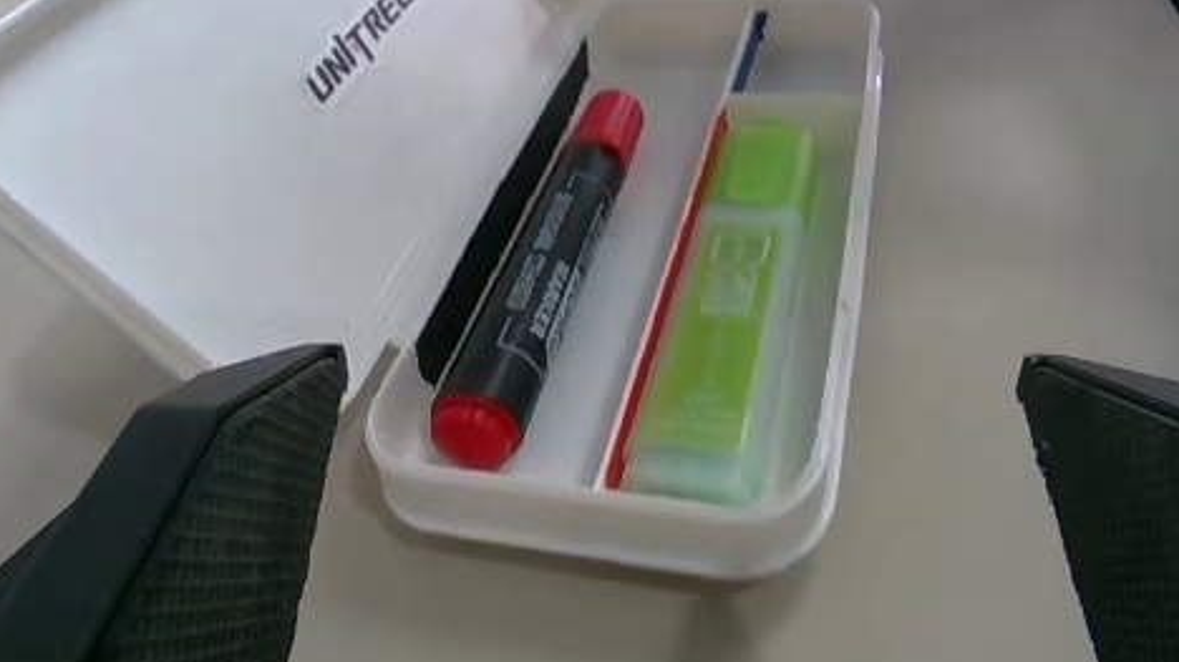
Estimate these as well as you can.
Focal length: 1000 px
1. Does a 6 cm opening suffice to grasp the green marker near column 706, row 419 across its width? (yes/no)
yes
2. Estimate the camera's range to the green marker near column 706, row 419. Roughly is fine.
Its depth is about 0.18 m.
